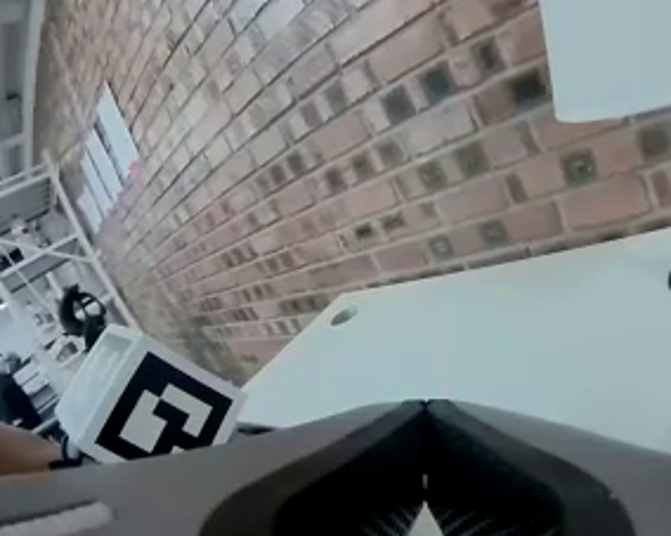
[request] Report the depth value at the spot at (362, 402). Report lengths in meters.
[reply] 0.397
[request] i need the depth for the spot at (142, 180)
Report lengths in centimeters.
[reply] 119.4
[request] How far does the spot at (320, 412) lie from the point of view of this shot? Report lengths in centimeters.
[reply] 42.8
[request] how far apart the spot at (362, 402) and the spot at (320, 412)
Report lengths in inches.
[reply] 2.4
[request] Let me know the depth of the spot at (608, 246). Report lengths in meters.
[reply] 0.367
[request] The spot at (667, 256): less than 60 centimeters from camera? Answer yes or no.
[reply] Yes.
